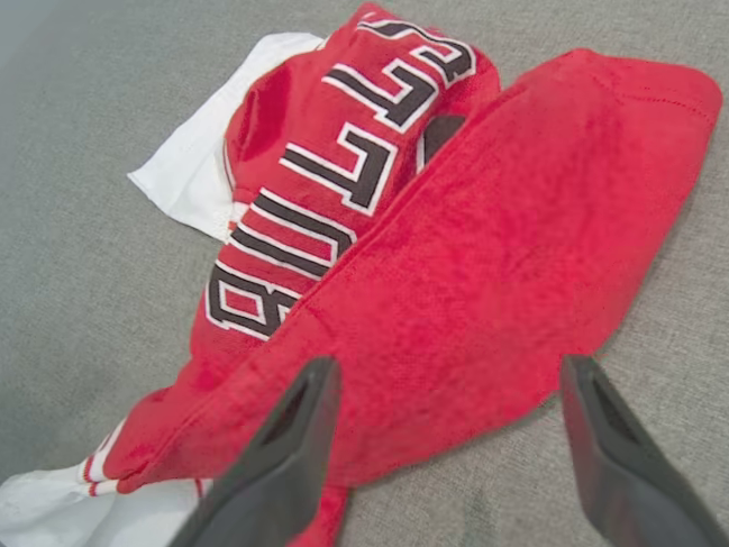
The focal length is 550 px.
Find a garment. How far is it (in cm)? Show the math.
Pixel: (182, 179)
Opposite edges: (171, 217), (283, 33)
Size in pixels = √((283 − 171)² + (217 − 33)²) = 215 px
True size ≈ 12.7 cm
Distance from the camera = focal length × true size ÷ size in pixels = 550 × 12.7 ÷ 215 = 32.5 cm
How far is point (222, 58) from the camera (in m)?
0.35
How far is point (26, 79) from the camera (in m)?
0.45
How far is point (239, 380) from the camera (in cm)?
19.8
